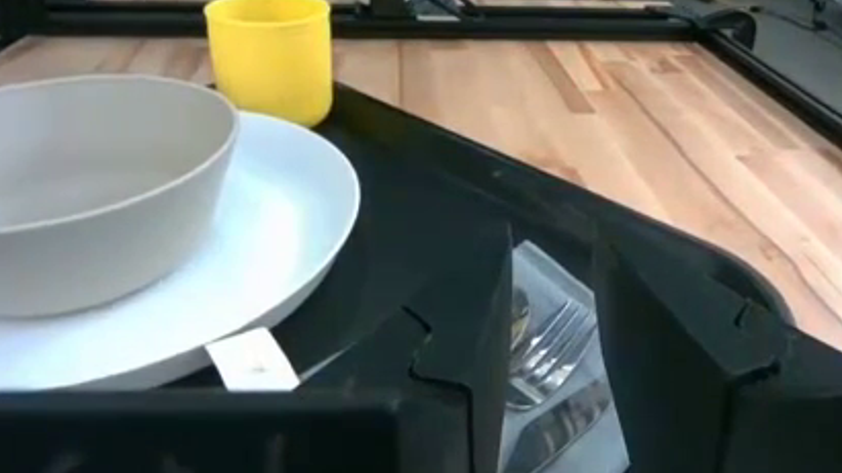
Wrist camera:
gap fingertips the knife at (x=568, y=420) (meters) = 0.184
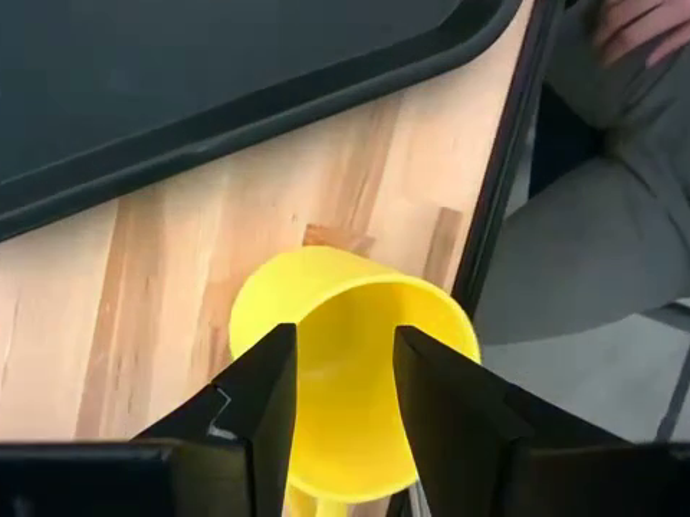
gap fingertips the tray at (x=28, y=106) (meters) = 0.178
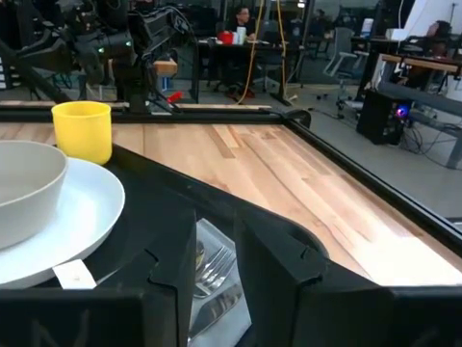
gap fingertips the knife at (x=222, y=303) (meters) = 0.184
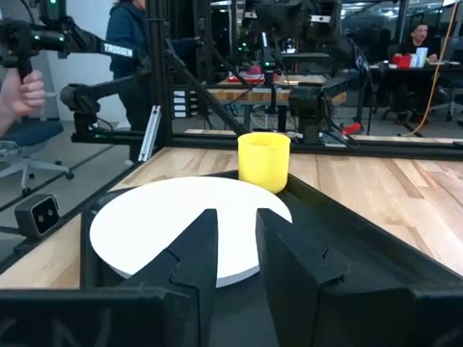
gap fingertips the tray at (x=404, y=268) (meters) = 0.316
